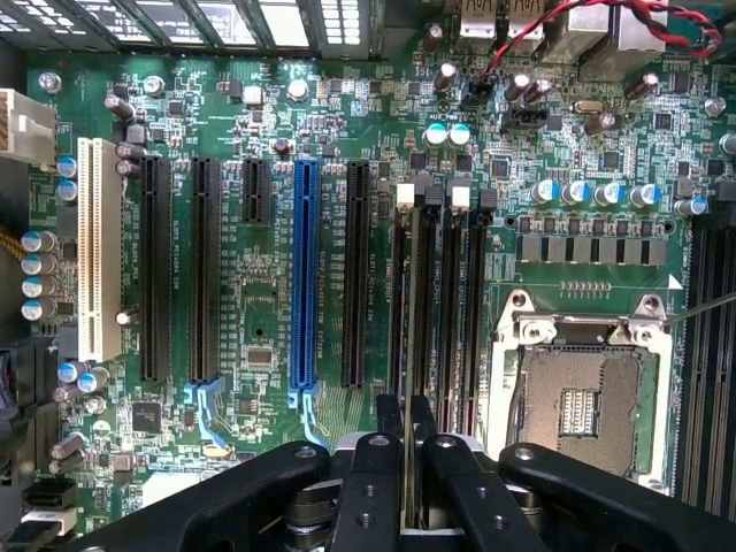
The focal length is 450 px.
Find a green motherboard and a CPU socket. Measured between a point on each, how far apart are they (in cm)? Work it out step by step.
Green motherboard: pixel (231, 437), depth ~ 19.2 cm
CPU socket: pixel (582, 403), depth ~ 19.0 cm
Difference across the image ~ 14.9 cm
Depth difference = 19.2 - 19.0 = 0.2 cm
Straight-line distance = sqrt(difference across the image**2 + depth difference**2) = sqrt(14.9**2 + 0.2**2) = 14.9 cm
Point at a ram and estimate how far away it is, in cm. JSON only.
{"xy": [405, 345], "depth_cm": 18.7}
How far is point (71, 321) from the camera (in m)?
0.187
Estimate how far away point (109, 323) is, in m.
0.179
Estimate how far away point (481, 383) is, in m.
0.190
